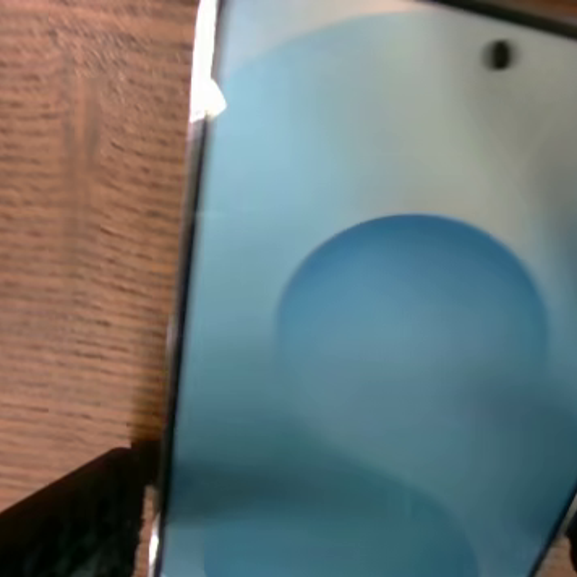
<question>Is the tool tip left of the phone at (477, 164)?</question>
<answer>Yes.</answer>
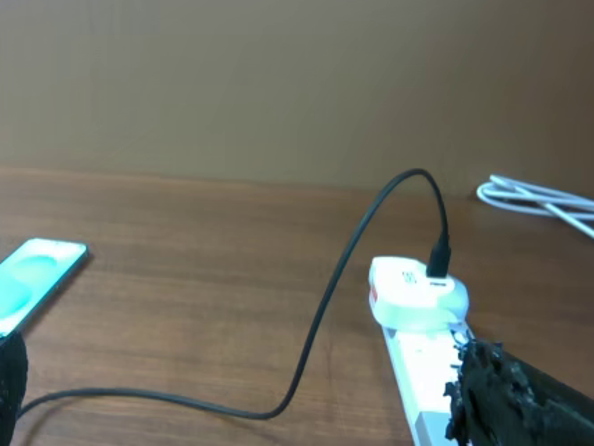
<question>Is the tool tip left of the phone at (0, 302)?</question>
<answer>No.</answer>
